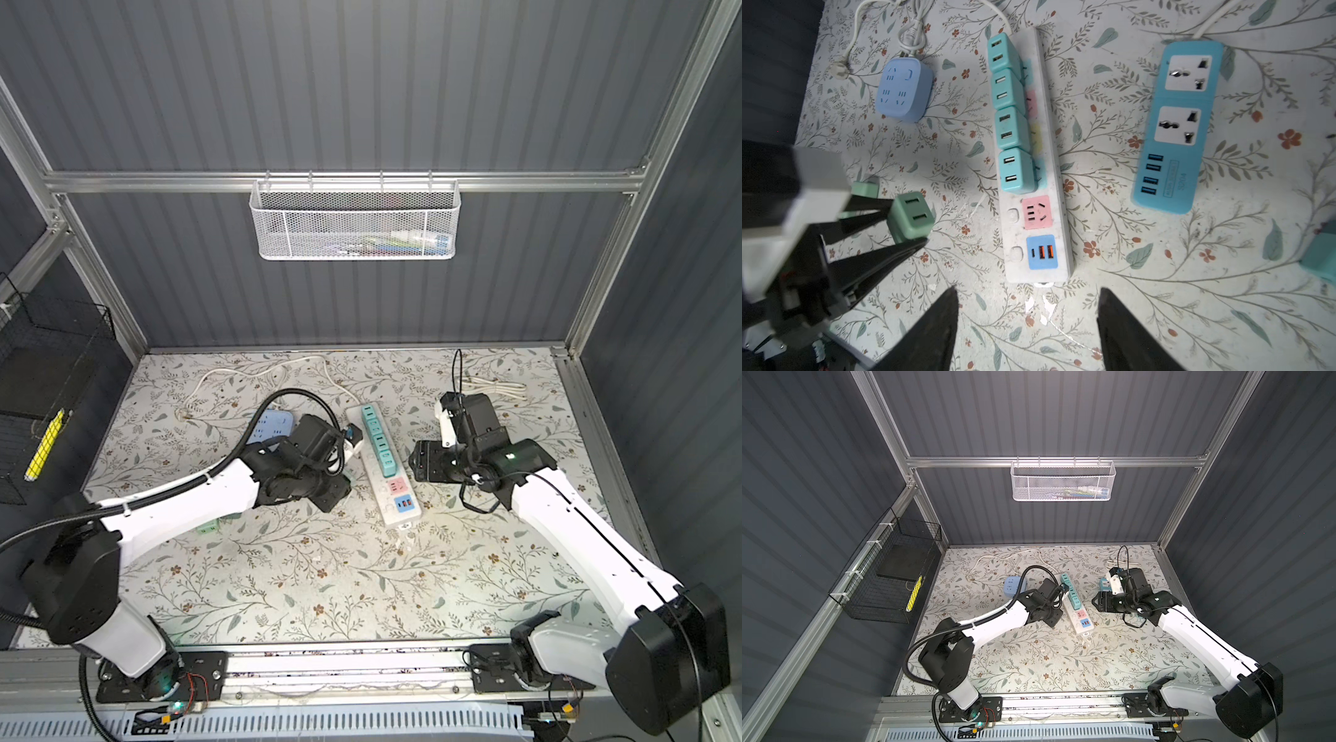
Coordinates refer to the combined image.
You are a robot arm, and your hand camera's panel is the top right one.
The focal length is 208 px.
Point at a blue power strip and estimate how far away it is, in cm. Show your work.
Position in the image: (1176, 129)
Endpoints: (1159, 210), (1195, 41)
Span in the image = √((1195 - 1159)² + (210 - 41)²) = 173 px
Physical span ≈ 15.8 cm
Depth = focal length · physical span / span in the image = 208 · 15.8 / 173 = 19.0 cm
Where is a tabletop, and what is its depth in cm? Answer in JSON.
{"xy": [1159, 288], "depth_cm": 21.6}
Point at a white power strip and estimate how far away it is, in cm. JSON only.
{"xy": [1015, 266], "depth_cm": 24.5}
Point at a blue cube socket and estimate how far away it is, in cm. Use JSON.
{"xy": [903, 88], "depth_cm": 35.3}
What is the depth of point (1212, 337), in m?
0.196
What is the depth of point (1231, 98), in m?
0.212
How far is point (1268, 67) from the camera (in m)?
0.204
